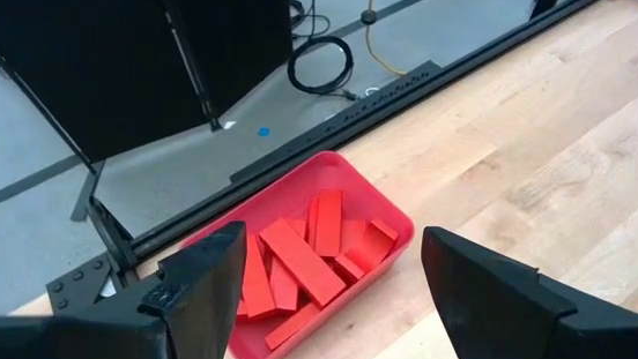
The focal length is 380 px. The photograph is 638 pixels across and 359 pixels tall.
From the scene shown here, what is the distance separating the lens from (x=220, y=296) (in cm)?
7.9

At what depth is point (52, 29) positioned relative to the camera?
42.56 inches

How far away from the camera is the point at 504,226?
402mm

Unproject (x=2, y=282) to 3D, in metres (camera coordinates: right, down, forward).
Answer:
(-1.107, 0.360, 1.253)

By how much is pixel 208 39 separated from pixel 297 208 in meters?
1.172

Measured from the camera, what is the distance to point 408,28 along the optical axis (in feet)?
6.346

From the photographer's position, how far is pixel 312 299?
0.333 m

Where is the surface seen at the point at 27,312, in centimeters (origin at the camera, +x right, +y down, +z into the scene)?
(-28.2, 12.9, 34.7)

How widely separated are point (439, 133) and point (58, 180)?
1.597m

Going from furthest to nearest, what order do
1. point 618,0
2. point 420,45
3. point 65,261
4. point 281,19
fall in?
point 420,45 > point 281,19 > point 65,261 > point 618,0

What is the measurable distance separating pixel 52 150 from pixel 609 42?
1.902 metres

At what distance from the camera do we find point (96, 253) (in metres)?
1.305

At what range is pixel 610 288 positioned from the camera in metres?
0.362

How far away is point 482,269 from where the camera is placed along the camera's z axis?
0.263 ft

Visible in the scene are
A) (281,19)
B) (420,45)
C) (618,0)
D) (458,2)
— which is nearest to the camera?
(618,0)

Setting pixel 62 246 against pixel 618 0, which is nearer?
pixel 618 0

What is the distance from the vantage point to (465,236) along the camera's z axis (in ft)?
1.304

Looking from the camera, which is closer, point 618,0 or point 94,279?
point 94,279

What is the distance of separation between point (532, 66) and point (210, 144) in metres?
1.287

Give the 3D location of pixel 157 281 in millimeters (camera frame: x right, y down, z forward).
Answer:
(-30, 19, 67)

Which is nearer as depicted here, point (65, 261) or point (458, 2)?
point (65, 261)

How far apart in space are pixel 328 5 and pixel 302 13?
0.588 feet

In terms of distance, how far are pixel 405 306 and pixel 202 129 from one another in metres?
1.441
